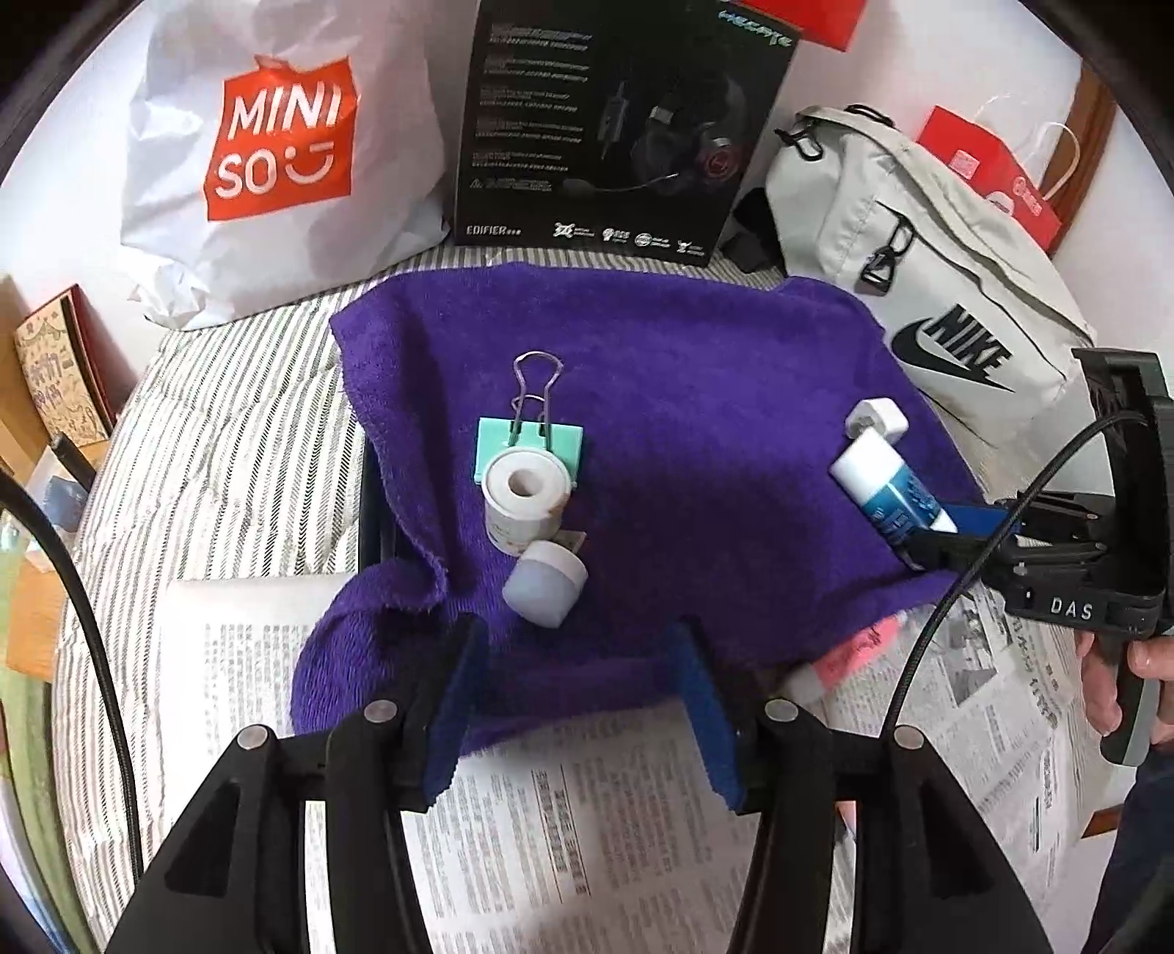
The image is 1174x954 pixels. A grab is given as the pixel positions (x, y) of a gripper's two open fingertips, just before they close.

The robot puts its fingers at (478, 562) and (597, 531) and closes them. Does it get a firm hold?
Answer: Yes

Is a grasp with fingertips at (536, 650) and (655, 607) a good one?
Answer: No

